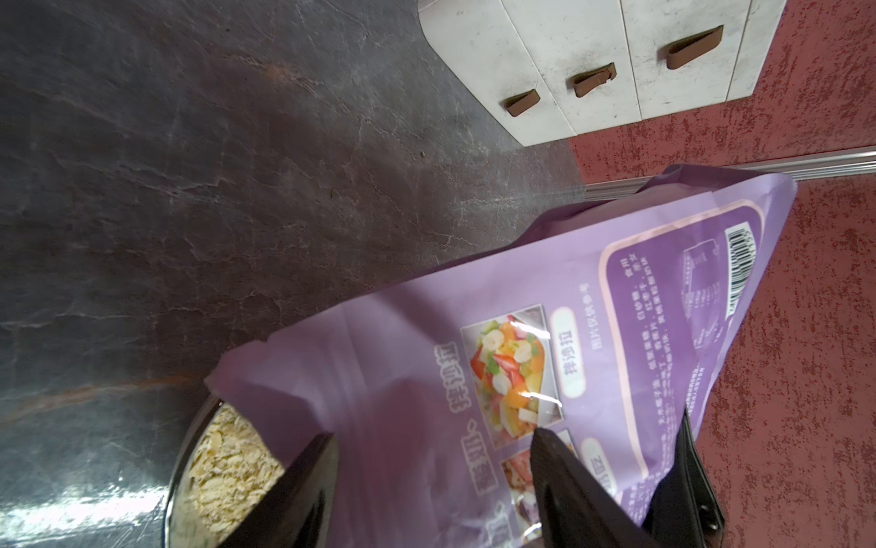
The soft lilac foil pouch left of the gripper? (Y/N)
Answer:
N.
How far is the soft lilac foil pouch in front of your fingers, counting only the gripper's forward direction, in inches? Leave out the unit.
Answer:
1.6
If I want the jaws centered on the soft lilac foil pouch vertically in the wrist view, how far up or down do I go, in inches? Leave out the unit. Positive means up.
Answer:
+0.4
